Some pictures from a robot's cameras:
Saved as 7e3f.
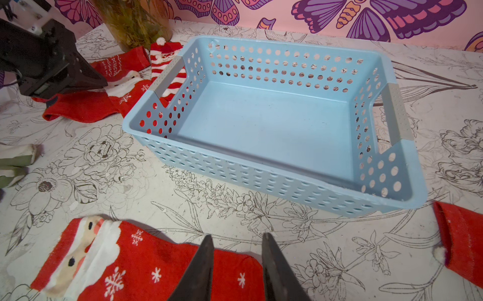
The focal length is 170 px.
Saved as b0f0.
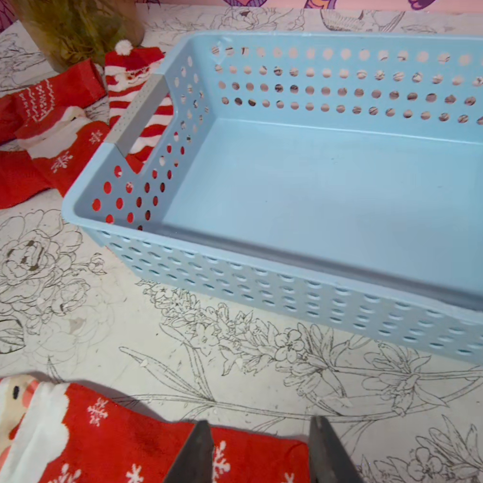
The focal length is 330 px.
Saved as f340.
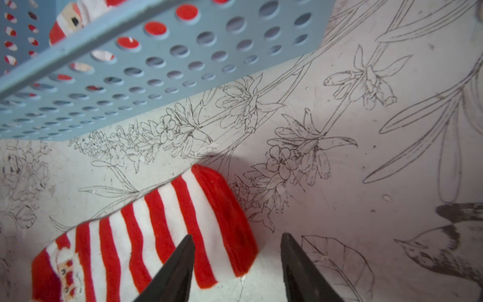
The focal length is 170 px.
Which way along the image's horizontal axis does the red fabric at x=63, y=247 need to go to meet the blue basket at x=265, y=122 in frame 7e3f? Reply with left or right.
Right
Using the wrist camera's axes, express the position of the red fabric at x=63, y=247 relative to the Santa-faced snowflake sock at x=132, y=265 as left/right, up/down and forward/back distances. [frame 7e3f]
Left 0.089 m, up 0.011 m and forward 0.014 m
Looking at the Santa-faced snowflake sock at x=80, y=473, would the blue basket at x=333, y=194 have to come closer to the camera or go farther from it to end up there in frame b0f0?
Closer
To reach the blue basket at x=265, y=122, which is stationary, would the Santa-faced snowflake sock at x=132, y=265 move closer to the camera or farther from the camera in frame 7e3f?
Farther
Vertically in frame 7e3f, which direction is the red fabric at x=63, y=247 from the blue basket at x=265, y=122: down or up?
Down
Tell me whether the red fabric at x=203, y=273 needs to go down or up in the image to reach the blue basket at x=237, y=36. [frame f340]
Up
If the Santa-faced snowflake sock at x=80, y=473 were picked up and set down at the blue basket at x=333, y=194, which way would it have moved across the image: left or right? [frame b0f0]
Right
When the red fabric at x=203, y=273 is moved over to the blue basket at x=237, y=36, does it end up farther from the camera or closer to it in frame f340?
Closer
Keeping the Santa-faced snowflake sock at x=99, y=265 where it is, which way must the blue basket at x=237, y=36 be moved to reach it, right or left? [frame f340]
Left
